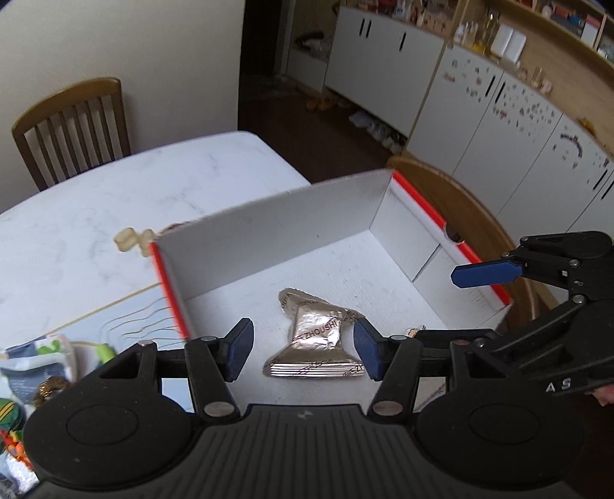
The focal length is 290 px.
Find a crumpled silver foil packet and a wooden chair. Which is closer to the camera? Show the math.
Crumpled silver foil packet: at (317, 339), depth ~ 25.8 cm
Wooden chair: at (73, 126), depth ~ 72.8 cm
Compare the depths: 25.8 < 72.8
Closer to the camera: crumpled silver foil packet
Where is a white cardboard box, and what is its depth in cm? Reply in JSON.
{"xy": [269, 234], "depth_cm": 29.9}
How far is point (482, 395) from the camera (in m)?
0.057
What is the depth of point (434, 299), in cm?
33.5
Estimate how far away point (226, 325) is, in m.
0.293
